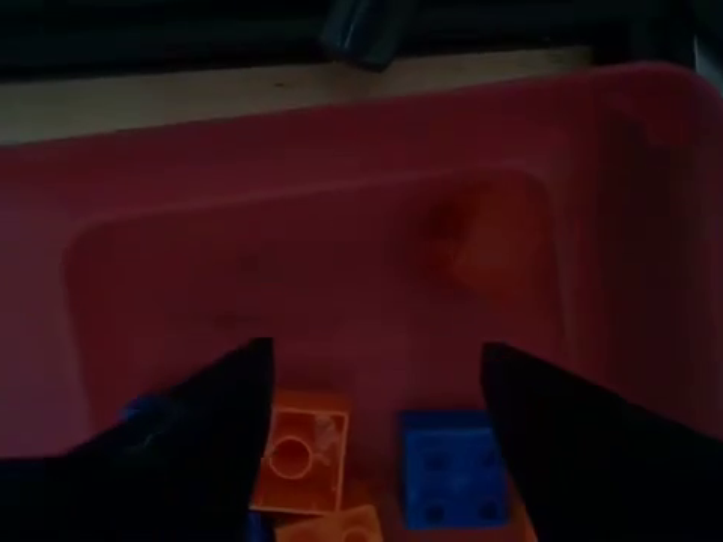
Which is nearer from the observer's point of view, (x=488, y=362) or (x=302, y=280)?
(x=488, y=362)

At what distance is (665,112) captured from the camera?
0.396 feet

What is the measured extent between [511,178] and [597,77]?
0.181 feet

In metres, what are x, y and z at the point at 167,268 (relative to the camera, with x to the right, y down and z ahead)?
(-0.066, -0.001, 0.163)

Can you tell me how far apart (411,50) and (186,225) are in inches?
3.67

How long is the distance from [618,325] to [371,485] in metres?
0.096

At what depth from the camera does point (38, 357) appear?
0.527 feet

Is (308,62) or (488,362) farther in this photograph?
(308,62)

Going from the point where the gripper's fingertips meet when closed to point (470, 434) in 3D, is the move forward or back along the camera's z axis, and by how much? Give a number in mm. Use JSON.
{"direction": "forward", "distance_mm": 45}

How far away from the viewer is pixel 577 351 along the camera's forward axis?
171 mm

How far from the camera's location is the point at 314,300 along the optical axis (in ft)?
0.546

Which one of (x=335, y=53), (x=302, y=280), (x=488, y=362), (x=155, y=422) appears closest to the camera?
(x=155, y=422)

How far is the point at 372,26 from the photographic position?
143 millimetres

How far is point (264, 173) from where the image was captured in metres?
0.163

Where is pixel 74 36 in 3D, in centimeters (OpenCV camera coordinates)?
(-8.9, -7.3, 14.7)

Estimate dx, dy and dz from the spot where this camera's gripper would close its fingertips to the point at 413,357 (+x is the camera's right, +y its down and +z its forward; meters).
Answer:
(0.013, 0.011, 0.060)

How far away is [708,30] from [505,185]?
0.075 metres

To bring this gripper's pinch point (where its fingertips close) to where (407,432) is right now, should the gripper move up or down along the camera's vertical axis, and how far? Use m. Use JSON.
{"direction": "down", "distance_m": 0.032}

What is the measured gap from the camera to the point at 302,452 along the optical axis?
145 mm

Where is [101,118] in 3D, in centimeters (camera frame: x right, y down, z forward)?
(-8.7, -5.1, 15.9)

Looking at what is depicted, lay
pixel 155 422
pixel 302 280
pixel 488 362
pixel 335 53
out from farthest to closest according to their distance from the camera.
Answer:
pixel 302 280
pixel 335 53
pixel 488 362
pixel 155 422

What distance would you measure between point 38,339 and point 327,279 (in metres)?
0.101

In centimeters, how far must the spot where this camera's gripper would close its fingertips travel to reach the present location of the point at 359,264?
6.2

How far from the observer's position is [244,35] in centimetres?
15.6

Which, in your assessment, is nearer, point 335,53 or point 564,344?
point 335,53

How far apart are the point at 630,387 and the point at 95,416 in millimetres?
177

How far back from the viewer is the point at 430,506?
0.155 metres
